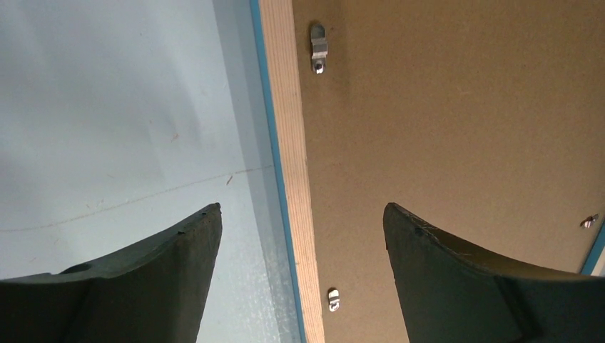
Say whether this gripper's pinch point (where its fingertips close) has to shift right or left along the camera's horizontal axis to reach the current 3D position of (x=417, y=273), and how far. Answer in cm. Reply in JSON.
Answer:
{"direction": "right", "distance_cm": 4.0}

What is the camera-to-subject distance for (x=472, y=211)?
24.3 centimetres

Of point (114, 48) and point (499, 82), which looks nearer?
point (114, 48)

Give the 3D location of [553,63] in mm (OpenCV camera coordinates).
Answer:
(170, -74, 208)

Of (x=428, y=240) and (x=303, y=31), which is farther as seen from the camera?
(x=303, y=31)

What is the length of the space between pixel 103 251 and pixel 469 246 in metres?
0.183

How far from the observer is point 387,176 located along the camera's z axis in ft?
0.662

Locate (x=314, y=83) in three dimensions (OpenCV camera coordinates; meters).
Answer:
(0.005, -0.046, 0.161)

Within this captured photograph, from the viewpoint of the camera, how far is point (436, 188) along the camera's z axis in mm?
220

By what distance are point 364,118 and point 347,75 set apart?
0.091ft

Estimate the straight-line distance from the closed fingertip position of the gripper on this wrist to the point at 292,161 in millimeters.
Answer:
36

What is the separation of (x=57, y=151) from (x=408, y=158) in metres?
0.194

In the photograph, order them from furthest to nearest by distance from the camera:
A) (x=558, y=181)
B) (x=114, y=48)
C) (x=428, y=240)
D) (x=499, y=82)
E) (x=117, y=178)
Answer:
(x=558, y=181) → (x=499, y=82) → (x=117, y=178) → (x=114, y=48) → (x=428, y=240)

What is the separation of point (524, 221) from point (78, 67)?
339 millimetres

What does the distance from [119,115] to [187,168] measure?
41 mm

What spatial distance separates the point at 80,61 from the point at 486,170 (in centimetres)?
25.7

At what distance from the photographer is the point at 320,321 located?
9.39 inches

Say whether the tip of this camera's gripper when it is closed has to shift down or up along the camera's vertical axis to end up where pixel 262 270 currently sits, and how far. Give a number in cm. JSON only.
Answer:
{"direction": "down", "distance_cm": 4.9}

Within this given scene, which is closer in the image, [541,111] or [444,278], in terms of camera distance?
[444,278]

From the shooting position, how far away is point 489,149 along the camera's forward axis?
0.725ft

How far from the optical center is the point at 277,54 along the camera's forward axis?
0.147 meters

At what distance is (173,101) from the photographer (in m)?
0.151

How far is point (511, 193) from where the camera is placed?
249mm

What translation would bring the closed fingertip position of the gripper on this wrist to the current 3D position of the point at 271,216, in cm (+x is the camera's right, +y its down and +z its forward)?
(-2.0, 1.0, 4.8)

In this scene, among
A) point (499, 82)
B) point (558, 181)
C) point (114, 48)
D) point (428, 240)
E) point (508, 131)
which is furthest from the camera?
point (558, 181)

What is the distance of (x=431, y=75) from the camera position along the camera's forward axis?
18.1cm

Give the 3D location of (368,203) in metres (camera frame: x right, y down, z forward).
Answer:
(0.043, 0.021, 0.206)
